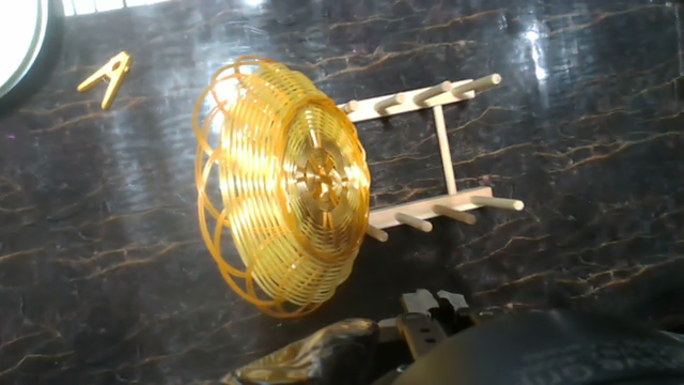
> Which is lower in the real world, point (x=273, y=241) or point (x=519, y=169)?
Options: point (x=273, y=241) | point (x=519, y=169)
point (x=519, y=169)
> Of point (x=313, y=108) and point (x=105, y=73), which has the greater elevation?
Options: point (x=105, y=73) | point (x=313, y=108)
point (x=313, y=108)
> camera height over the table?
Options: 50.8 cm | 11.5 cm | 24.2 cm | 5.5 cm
50.8 cm
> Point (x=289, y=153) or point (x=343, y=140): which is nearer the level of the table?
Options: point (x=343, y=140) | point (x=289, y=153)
point (x=343, y=140)
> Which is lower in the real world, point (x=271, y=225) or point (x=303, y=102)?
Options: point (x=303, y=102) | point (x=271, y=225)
point (x=303, y=102)
